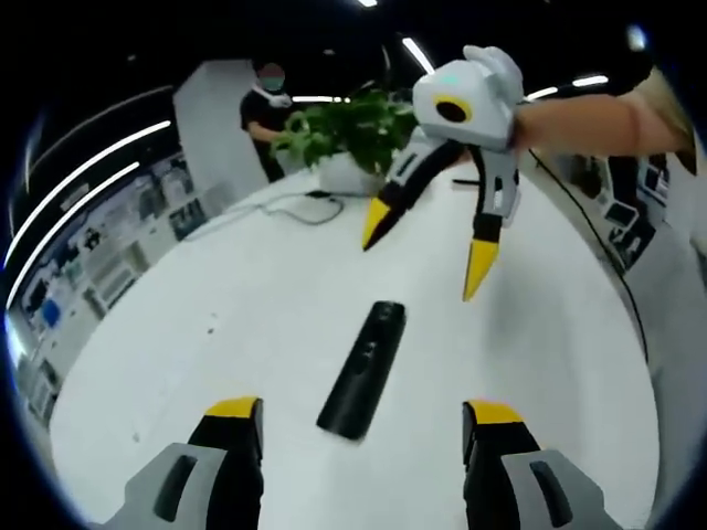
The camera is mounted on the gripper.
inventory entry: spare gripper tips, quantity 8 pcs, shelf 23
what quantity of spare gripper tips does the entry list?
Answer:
the entry lists 8 pcs of spare gripper tips.
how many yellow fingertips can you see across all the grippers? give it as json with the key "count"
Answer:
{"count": 4}
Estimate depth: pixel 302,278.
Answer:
~34.4 centimeters
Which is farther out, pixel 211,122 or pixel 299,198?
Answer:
pixel 211,122
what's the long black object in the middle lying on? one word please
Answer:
table
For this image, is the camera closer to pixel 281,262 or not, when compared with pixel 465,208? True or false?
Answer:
true
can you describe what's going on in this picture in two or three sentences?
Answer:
a long black object that looks like a remote lies on a big white table, with a gripper's two fingers at the bottom of the view. another white and black gripper with yellow tips reaches in from the upper right on someone's arm. at the back there's a leafy green plant and a person in dark clothes, in a room with a dark ceiling and strip lights.
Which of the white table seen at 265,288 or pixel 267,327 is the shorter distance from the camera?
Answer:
pixel 267,327
